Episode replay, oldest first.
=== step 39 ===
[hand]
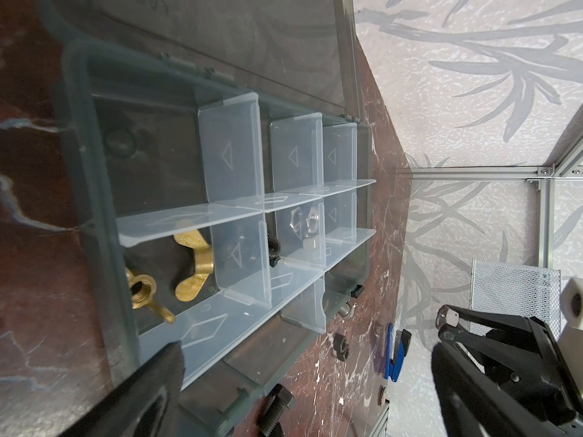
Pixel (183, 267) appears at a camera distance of 17.3 cm.
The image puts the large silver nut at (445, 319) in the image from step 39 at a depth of 24.0 cm.
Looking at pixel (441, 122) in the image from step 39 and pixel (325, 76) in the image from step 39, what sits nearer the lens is pixel (325, 76) in the image from step 39.
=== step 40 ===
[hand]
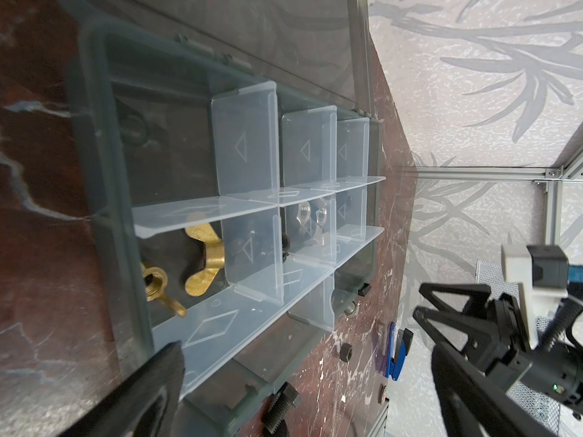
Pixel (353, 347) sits 45.7 cm from the camera.
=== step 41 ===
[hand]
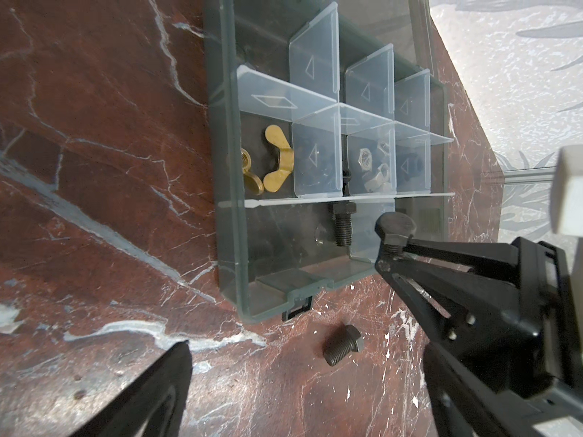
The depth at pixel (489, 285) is 13.0 cm.
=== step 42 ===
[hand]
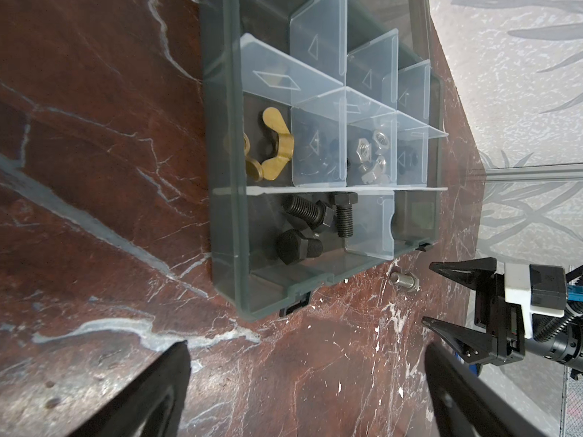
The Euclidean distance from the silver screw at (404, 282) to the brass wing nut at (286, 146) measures 26.4 cm.
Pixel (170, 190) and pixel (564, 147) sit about 90.0 cm from each other.
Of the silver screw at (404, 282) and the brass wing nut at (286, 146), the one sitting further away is the silver screw.
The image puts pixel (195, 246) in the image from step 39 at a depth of 16.8 cm.
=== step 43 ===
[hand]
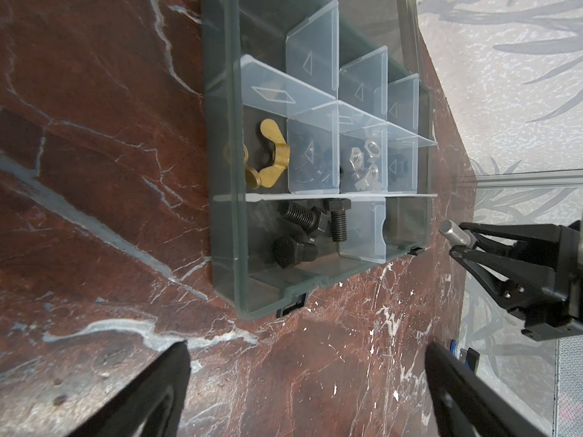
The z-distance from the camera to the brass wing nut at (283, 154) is 19.2 cm.
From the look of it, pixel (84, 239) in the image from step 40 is 12.5 cm from the camera.
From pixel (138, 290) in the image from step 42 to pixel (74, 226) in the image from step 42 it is 4.3 cm.
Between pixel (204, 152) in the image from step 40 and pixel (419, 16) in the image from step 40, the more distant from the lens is pixel (419, 16) in the image from step 40.
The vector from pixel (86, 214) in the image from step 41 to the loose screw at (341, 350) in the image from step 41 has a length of 23.0 cm.
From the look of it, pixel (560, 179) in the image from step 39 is 64.1 cm from the camera.
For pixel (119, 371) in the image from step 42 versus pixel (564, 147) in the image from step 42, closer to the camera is pixel (119, 371) in the image from step 42.
